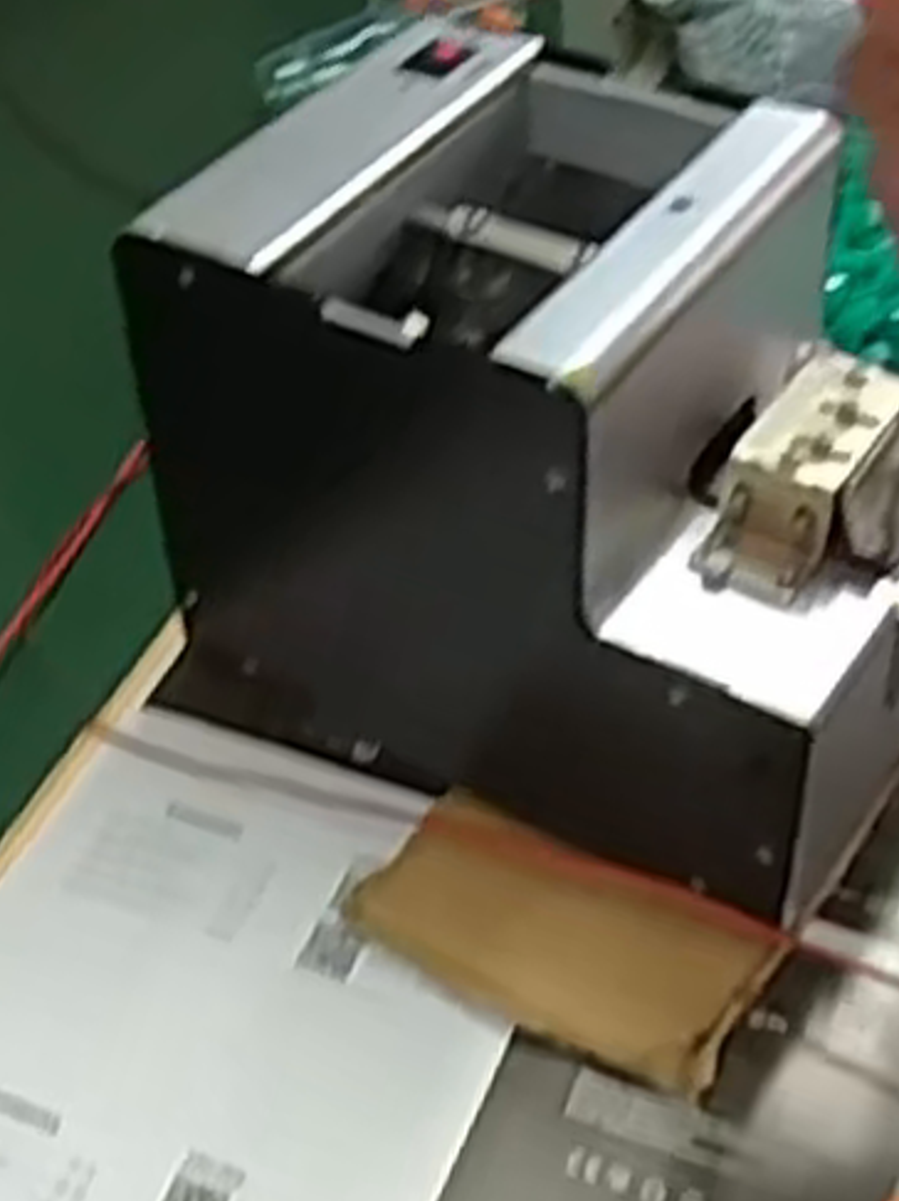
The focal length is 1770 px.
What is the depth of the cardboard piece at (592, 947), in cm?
42.7
